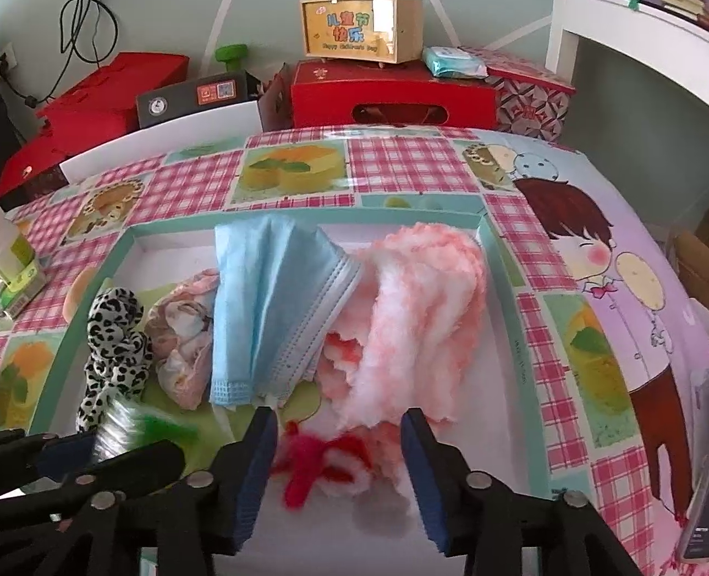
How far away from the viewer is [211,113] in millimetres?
420

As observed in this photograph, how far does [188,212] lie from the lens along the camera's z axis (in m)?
0.298

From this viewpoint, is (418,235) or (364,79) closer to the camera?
(418,235)

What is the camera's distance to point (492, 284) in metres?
0.208

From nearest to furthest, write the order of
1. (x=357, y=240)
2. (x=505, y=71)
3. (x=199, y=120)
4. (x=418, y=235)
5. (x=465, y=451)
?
(x=465, y=451)
(x=418, y=235)
(x=357, y=240)
(x=199, y=120)
(x=505, y=71)

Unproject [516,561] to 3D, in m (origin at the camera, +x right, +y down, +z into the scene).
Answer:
(0.033, 0.051, 0.043)

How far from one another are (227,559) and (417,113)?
0.568 metres

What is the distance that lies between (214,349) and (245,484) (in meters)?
0.089

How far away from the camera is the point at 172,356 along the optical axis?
0.158m

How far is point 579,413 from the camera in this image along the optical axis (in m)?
0.159

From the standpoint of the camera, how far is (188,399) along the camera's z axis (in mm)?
155

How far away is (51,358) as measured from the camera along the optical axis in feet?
0.633

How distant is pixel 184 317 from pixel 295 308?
67 millimetres

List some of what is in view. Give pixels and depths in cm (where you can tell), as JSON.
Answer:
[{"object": "blue face mask", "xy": [269, 314], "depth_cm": 14.6}, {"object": "teal-rimmed white tray", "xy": [505, 279], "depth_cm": 19.1}, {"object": "leopard-print scrunchie", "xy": [115, 346], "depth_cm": 14.2}, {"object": "green box", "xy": [23, 291]}, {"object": "fluffy pink towel", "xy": [418, 319], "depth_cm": 13.7}, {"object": "red-and-pink hair tie", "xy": [324, 466]}]

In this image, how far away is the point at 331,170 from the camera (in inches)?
12.95

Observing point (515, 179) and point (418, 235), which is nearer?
point (418, 235)

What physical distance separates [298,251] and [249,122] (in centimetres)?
39.0

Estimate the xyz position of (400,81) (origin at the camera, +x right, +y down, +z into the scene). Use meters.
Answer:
(0.074, -0.323, 0.451)
